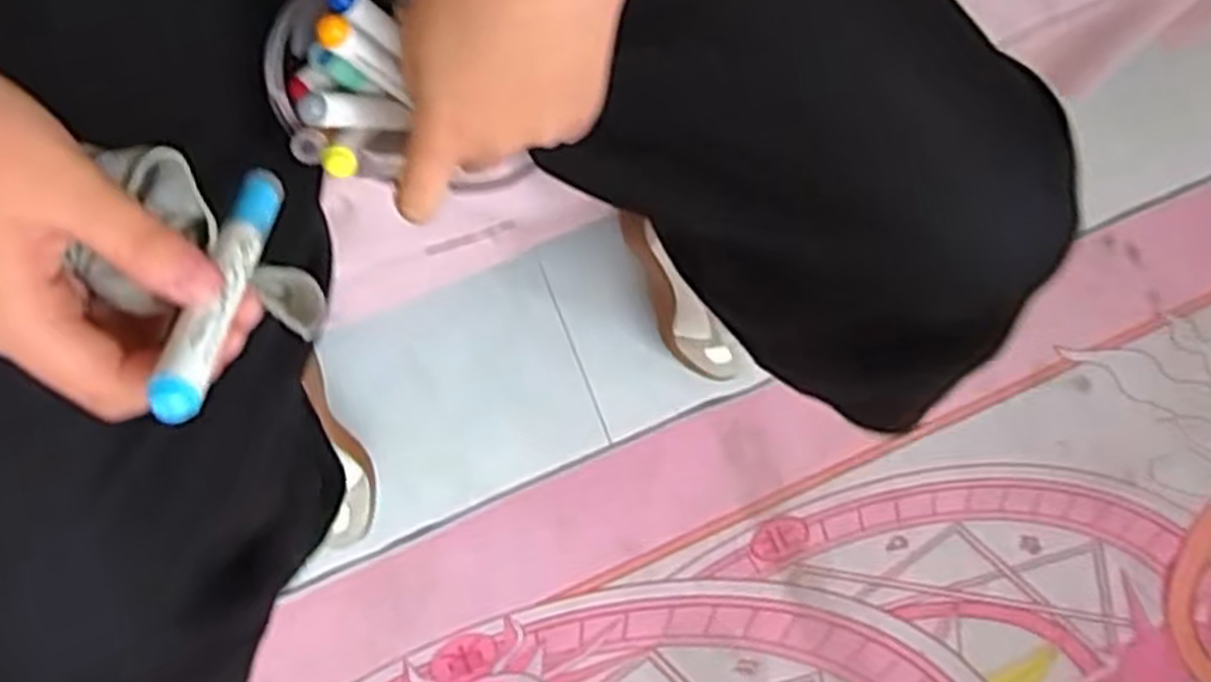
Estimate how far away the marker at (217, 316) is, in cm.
30.8
